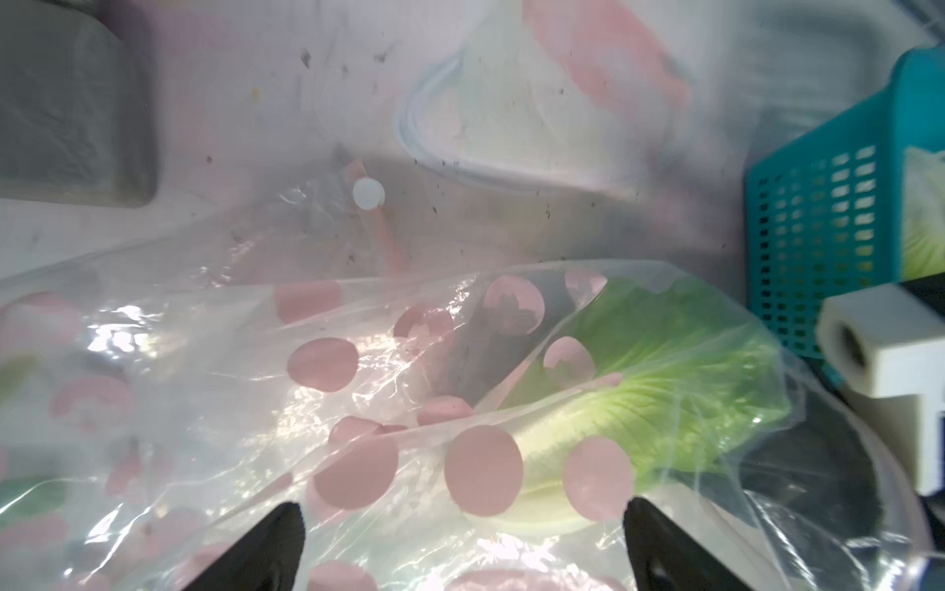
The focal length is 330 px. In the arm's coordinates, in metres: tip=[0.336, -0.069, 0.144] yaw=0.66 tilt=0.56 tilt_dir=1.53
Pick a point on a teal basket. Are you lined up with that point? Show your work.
Teal basket: pixel (825, 189)
Spot straight below the gripper: (388, 391)
Gap right in the image ≈ 0.318 m
Gap up in the image ≈ 0.131 m
Image right, in the arm's axes = (cos(yaw), sin(yaw)) = (cos(0.66), sin(0.66)) = (0.790, 0.613)
Image up, in the arm's axes = (-sin(yaw), cos(yaw)) = (-0.613, 0.790)
Move = gap right × image right + gap up × image up = 0.318 × (0.790, 0.613) + 0.131 × (-0.613, 0.790) = (0.171, 0.298) m
Goal = tip + move = (0.336, -0.069) + (0.171, 0.298) = (0.507, 0.229) m
Distance to move = √(0.171² + 0.298²) = 0.344 m
Lined up (within 0.02 m)? 0.344 ≥ 0.02, so no
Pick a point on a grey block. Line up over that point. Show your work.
Grey block: pixel (77, 126)
Spot straight below the gripper: (388, 391)
Gap right in the image ≈ -0.123 m
Gap up in the image ≈ 0.120 m
Image right, in the arm's axes = (cos(yaw), sin(yaw)) = (cos(0.66), sin(0.66)) = (0.790, 0.613)
Image up, in the arm's axes = (-sin(yaw), cos(yaw)) = (-0.613, 0.790)
Move = gap right × image right + gap up × image up = -0.123 × (0.790, 0.613) + 0.120 × (-0.613, 0.790) = (-0.171, 0.019) m
Goal = tip + move = (0.336, -0.069) + (-0.171, 0.019) = (0.165, -0.050) m
Distance to move = √((-0.171)² + 0.019²) = 0.172 m
Lined up already (within 0.02 m)? 0.172 ≥ 0.02, so no
